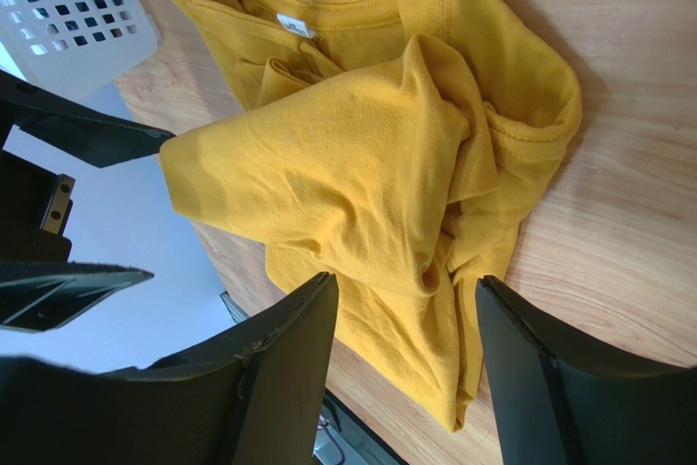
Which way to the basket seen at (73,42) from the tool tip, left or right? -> left
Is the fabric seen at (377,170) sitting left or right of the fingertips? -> left
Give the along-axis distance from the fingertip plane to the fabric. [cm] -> 4 cm
